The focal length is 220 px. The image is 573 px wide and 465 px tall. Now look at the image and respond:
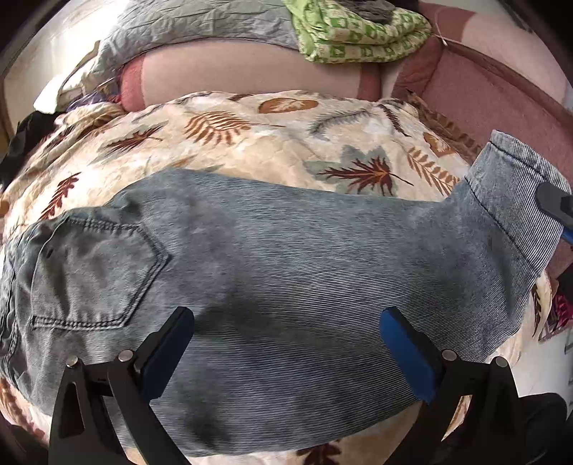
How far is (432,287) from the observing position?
15.8 cm

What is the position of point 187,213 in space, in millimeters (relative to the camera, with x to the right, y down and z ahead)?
(-83, -28, 172)

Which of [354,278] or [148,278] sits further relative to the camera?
[354,278]

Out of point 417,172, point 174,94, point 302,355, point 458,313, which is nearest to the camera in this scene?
point 302,355

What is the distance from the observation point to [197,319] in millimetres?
119

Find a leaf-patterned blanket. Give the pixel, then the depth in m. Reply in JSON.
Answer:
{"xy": [286, 136], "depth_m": 0.265}

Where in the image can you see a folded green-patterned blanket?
(358, 32)

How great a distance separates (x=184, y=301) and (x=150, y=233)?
0.234ft

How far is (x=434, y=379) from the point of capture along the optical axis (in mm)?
54

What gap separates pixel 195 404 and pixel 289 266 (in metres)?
0.112

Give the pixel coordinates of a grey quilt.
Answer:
(201, 25)

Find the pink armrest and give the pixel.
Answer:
(501, 100)

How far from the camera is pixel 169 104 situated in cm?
38.0

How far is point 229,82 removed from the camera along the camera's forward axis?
1.463ft

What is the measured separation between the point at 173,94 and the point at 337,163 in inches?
19.53

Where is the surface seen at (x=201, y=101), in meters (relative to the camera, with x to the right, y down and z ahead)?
(-0.189, -0.326, 0.389)

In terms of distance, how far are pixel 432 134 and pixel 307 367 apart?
626 millimetres

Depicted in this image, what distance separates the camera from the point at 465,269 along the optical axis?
0.169 meters

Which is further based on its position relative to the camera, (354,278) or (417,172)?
(417,172)

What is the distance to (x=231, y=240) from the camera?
0.162m

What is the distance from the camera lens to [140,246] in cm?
14.4
